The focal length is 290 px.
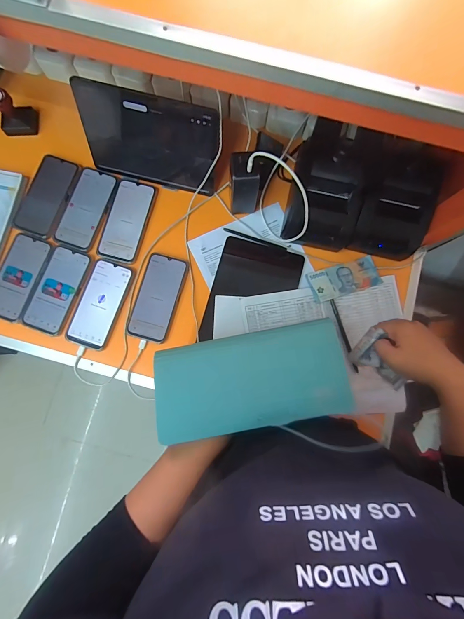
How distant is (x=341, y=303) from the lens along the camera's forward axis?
58.8cm

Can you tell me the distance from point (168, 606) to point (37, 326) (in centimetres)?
52.5

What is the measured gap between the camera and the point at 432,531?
208 millimetres

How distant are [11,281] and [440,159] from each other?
0.825m

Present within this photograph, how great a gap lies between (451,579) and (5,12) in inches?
25.21

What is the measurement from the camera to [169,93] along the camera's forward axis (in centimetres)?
62.6

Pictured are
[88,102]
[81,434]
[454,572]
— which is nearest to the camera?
[454,572]

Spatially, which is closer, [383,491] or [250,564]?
[250,564]

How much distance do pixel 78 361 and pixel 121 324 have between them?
10.4 cm

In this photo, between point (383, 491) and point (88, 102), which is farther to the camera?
point (88, 102)

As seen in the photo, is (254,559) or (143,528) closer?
(254,559)

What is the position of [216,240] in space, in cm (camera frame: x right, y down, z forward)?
(-3.2, -14.1, 60.4)

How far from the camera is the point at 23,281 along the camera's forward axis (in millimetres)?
576

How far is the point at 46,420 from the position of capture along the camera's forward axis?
5.053 ft

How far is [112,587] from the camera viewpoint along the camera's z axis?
310 mm

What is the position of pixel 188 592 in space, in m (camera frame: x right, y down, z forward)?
(-0.029, 0.190, 0.197)

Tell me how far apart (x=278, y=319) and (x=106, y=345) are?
0.338 m

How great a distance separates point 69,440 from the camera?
1657 mm

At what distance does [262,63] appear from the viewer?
0.321 meters

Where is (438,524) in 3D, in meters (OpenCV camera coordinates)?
(0.151, 0.157, 0.215)

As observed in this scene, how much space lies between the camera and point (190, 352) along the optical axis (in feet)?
1.434

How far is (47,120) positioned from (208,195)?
1.259 ft

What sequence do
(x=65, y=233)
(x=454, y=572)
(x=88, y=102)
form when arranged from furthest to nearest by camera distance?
(x=65, y=233), (x=88, y=102), (x=454, y=572)
